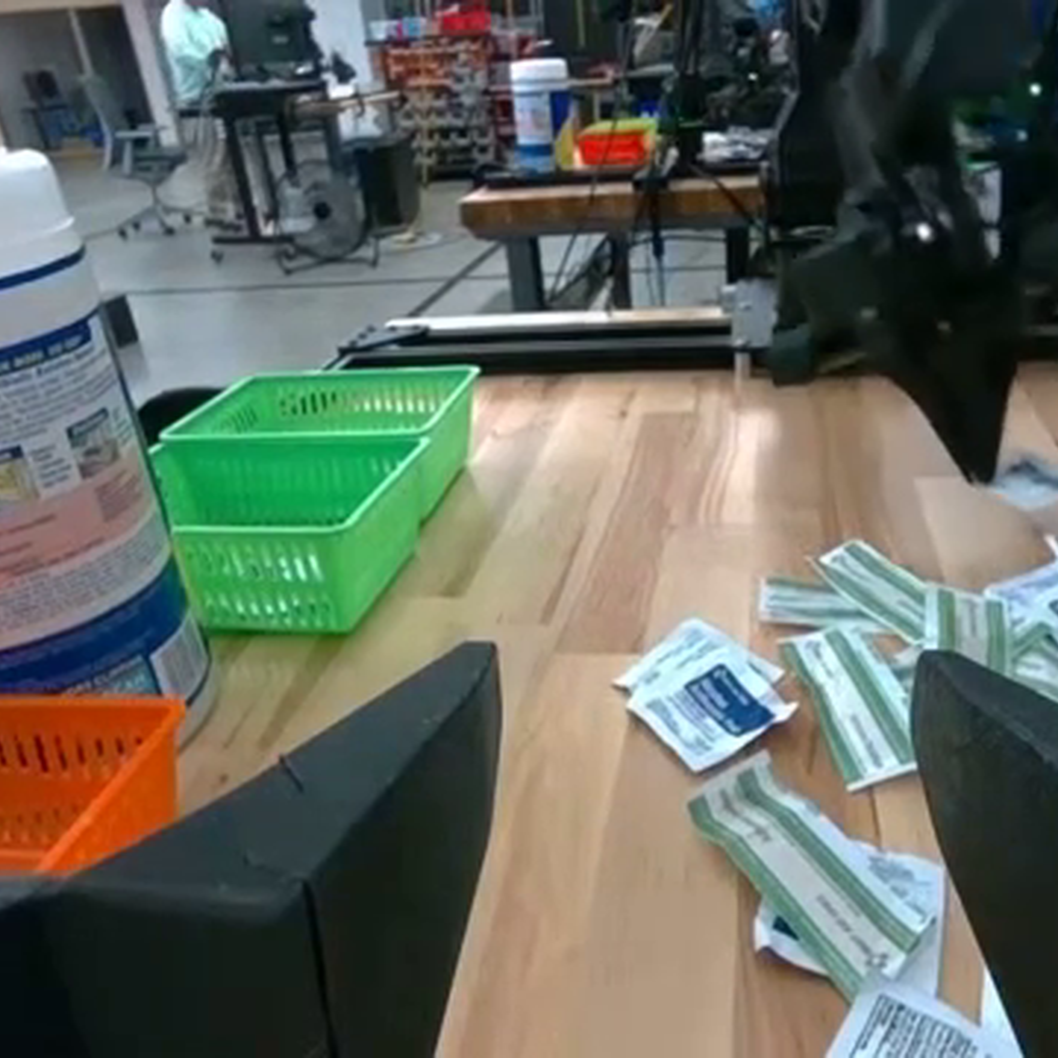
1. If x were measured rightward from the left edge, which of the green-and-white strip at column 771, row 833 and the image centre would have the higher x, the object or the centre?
The object.
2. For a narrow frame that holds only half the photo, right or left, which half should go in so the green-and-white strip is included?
Right.
